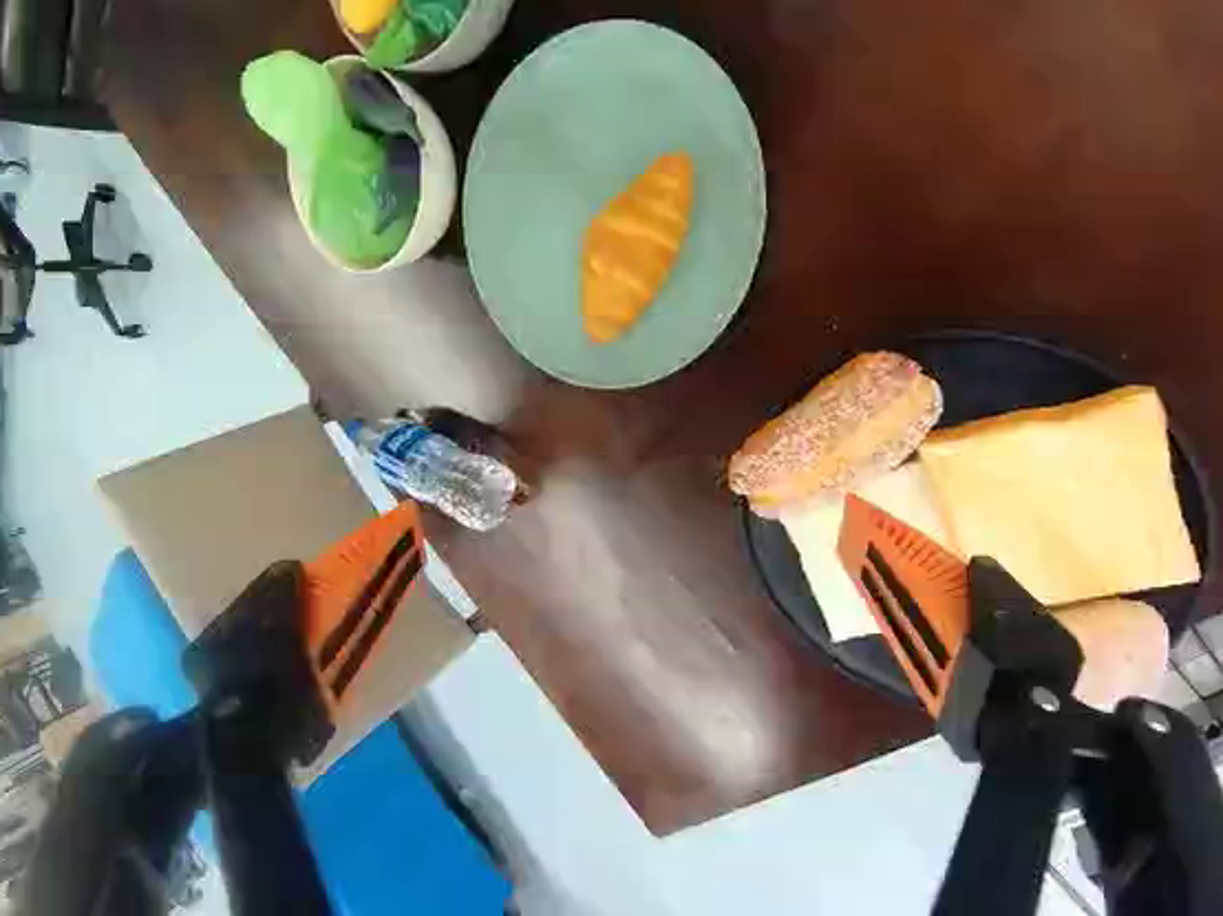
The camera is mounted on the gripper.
Which one is the better candidate to cover up the other by being placed over it, the orange-brown croissant or the green plate at <530, 186>?
Answer:
The green plate
Which one is the better candidate to cover up the other by being placed over it, the orange-brown croissant or the green plate at <530, 186>?
Answer:
The green plate
